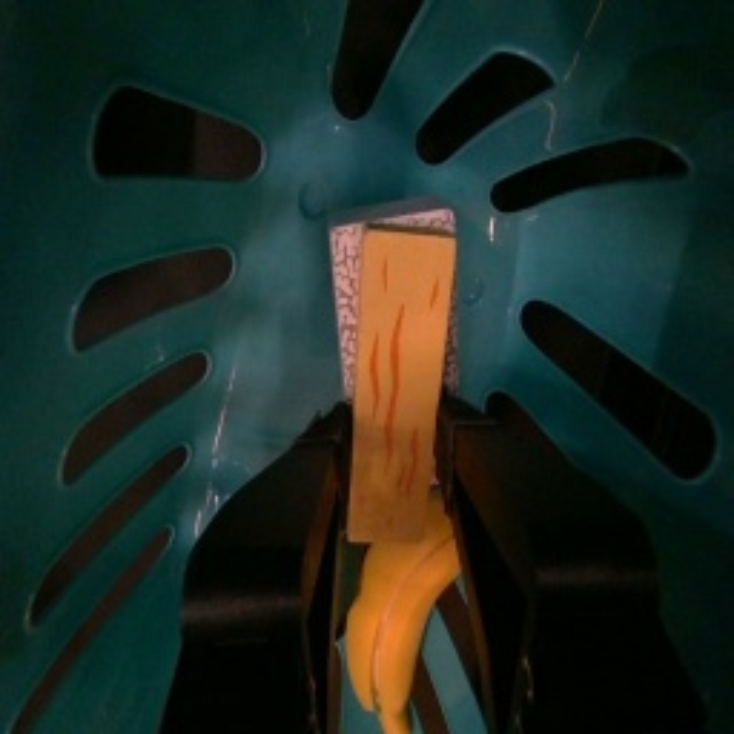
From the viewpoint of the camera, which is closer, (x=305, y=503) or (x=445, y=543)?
(x=305, y=503)

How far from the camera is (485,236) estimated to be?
16.4 centimetres

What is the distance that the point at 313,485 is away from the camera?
0.093 metres

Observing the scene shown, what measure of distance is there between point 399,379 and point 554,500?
5.6 cm

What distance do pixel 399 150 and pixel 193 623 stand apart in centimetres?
12.4

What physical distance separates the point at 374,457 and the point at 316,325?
0.052 meters

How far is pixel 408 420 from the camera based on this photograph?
133mm

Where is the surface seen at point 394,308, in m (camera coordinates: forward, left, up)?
(0.126, -0.007, 0.012)

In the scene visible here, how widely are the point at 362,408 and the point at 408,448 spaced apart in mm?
17

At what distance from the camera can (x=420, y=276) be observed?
0.407ft

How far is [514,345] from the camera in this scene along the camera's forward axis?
17.3cm

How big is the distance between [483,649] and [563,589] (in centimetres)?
4.0

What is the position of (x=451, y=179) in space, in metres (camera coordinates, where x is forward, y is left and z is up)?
(0.157, -0.029, 0.048)

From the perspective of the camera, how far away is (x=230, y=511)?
0.084 metres

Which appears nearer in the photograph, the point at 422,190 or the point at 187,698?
the point at 187,698

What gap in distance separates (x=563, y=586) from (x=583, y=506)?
0.014 meters

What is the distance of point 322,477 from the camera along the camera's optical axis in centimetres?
9.6

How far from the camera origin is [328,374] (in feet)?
0.578

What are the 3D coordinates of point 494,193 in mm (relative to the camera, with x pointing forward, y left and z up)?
(157, -44, 45)

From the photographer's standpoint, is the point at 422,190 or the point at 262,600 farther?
the point at 422,190

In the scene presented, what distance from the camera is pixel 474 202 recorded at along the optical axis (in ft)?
0.524
